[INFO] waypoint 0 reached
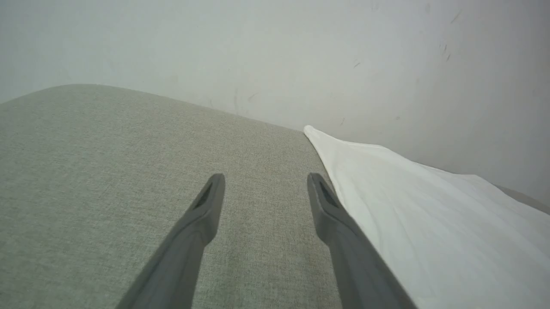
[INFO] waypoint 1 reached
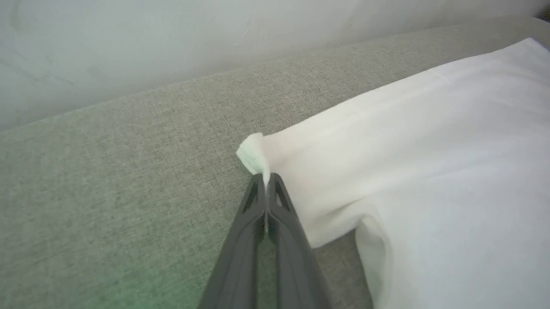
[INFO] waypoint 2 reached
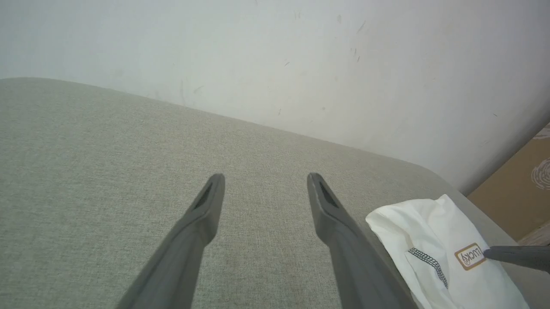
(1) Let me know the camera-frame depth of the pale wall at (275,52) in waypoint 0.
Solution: about 16.9 in
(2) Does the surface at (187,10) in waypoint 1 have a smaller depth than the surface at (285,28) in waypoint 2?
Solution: yes
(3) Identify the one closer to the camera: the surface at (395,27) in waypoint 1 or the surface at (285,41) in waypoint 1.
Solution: the surface at (285,41) in waypoint 1
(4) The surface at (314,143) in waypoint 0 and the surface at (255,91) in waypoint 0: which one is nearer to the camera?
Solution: the surface at (314,143) in waypoint 0
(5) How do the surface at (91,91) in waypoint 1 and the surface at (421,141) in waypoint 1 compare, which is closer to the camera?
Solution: the surface at (421,141) in waypoint 1
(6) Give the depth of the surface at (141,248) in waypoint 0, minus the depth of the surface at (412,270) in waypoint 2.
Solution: -3.5 in
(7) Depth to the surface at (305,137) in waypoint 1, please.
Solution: about 5.2 in
